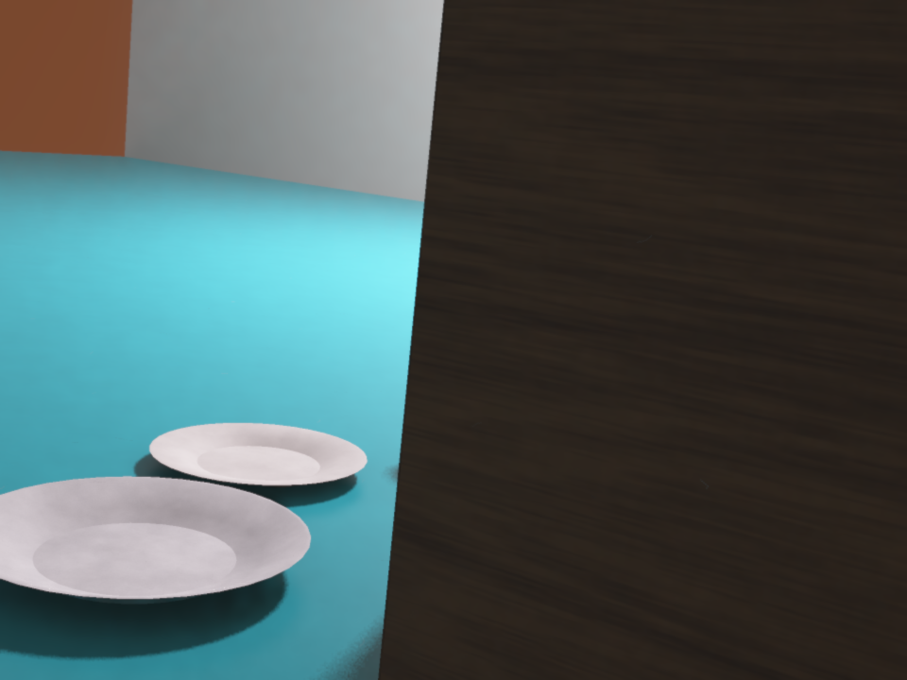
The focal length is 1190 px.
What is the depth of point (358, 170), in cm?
501.3
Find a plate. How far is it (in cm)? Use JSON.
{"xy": [258, 454], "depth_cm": 108.9}
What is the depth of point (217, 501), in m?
0.91
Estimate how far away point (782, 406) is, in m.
0.41
